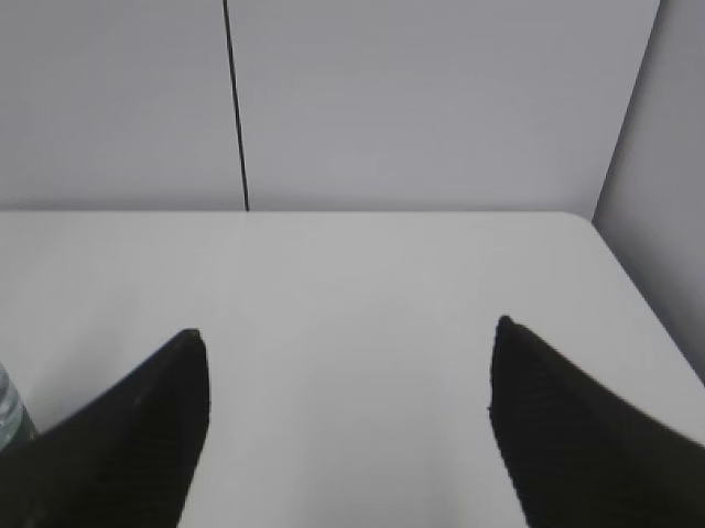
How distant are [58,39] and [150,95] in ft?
0.308

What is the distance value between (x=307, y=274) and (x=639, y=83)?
0.404m

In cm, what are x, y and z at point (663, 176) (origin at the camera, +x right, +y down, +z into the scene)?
(30.6, -6.7, 54.1)

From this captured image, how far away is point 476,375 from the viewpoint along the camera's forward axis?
16.35 inches

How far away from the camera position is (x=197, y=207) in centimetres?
63.8

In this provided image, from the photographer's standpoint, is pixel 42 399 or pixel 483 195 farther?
pixel 483 195

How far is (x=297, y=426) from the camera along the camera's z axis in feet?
1.233

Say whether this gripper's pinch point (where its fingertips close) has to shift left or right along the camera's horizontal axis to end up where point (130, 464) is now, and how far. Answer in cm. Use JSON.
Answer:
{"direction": "left", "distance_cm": 3.2}

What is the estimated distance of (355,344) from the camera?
17.28 inches

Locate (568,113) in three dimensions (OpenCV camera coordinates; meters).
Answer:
(0.228, -0.139, 0.579)

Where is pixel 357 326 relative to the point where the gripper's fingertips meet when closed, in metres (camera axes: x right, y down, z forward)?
(0.003, 0.044, 0.335)

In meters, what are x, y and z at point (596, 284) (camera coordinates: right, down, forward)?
(0.226, 0.038, 0.509)

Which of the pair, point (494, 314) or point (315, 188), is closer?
point (494, 314)

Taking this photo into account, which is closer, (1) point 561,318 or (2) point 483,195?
(1) point 561,318

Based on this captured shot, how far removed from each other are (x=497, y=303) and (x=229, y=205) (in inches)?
12.98

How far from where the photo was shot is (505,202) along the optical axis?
2.102 ft

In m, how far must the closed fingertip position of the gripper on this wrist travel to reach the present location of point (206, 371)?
0.031

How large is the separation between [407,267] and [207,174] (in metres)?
0.256

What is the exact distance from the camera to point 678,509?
2.28 inches

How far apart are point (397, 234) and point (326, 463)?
0.274 metres

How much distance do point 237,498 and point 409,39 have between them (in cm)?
42.6

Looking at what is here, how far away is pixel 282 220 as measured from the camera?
0.590m

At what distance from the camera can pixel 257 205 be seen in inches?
24.99

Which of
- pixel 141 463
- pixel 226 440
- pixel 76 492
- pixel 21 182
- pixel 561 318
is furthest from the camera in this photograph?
pixel 21 182

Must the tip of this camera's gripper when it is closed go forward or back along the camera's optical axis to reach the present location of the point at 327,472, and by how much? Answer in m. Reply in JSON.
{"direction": "forward", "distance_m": 0.227}

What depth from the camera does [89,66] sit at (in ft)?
1.772

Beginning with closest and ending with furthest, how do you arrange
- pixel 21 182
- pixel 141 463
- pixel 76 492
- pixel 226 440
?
1. pixel 76 492
2. pixel 141 463
3. pixel 226 440
4. pixel 21 182
